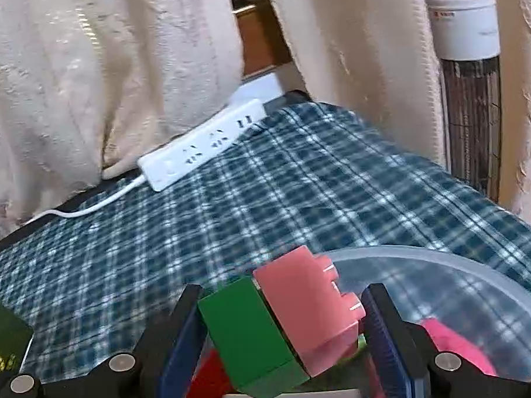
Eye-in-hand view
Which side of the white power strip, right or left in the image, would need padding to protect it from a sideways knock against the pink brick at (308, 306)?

right

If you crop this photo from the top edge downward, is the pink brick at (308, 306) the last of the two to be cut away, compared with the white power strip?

yes

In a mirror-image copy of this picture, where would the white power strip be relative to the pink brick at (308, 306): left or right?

right

